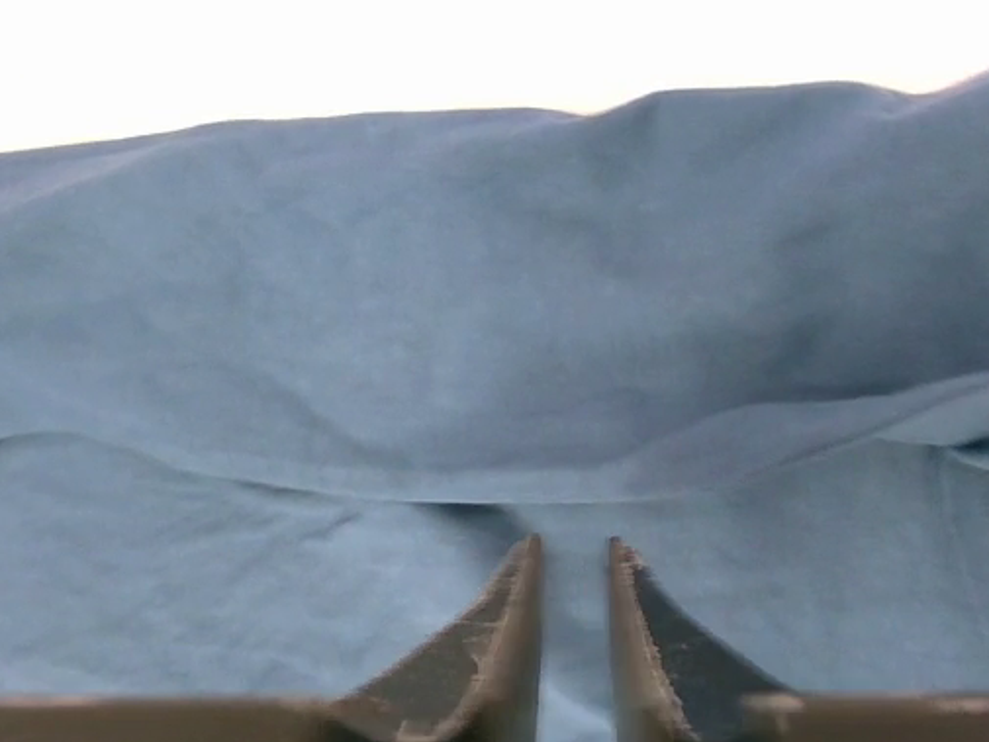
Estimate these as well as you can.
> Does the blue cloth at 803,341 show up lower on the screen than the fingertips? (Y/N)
N.
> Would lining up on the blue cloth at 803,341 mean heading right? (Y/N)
Y
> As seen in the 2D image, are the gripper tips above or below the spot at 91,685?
Above.
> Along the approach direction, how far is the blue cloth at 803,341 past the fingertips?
Approx. 0.072 m.
